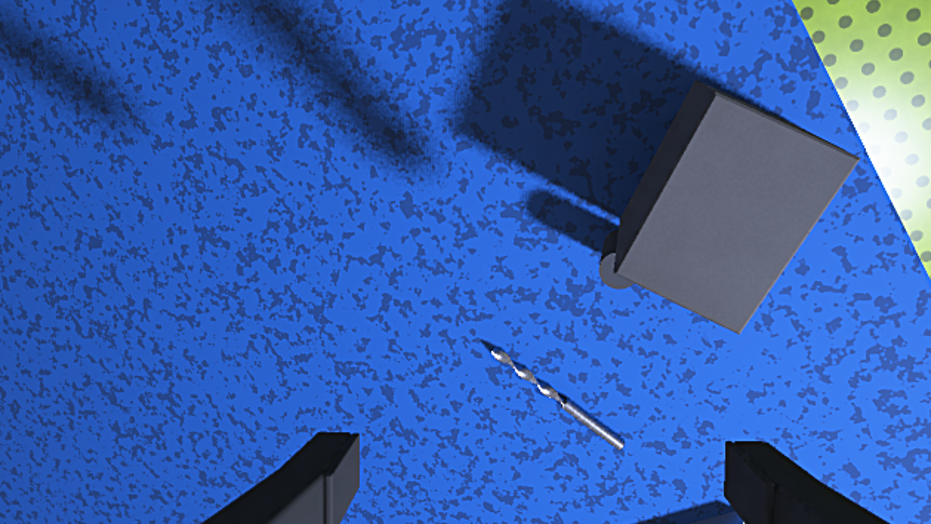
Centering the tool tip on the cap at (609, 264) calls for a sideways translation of 1 inch to the right.
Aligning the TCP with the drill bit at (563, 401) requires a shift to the right.
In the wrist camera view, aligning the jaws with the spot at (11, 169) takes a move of 11 inches to the left and 3 inches up.
